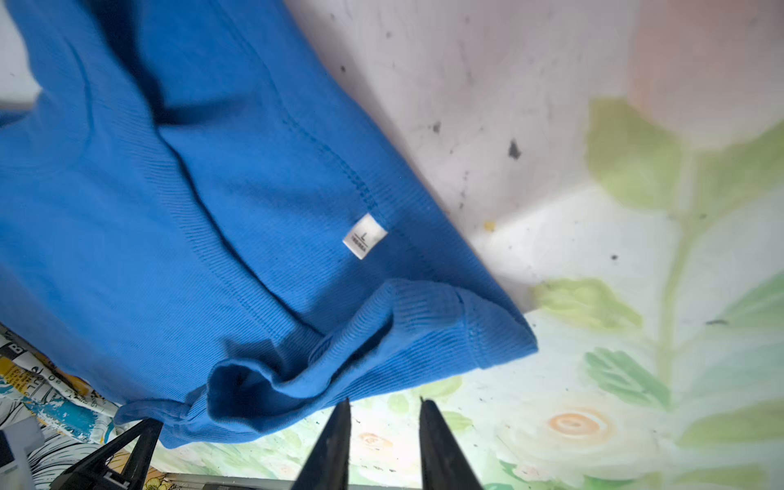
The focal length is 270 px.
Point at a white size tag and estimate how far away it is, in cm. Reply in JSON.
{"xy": [365, 235], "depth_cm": 11.4}
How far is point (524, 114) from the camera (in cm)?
8.3
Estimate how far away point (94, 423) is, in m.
0.40
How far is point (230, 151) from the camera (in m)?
0.11
